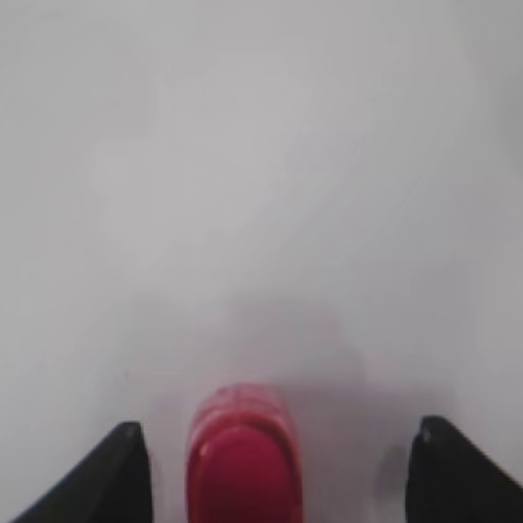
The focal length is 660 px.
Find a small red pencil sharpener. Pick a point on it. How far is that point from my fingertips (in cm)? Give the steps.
Where the fingertips would meet: pixel (276, 439), depth ≈ 12.1 cm
Small red pencil sharpener: pixel (245, 515), depth ≈ 11.1 cm
Forward = object depth − fingertip depth = 11.1 − 12.1 = -1.0 cm
Right of the fingertips ≈ -0.5 cm
Down from the fingertips ≈ 1.1 cm
Straight-line distance = √(forward² + right² + down²) = √((-1.0)² + (-0.5)² + 1.1²) = 1.6 cm
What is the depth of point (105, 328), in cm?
14.5
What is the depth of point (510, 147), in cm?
15.2
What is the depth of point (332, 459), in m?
0.15
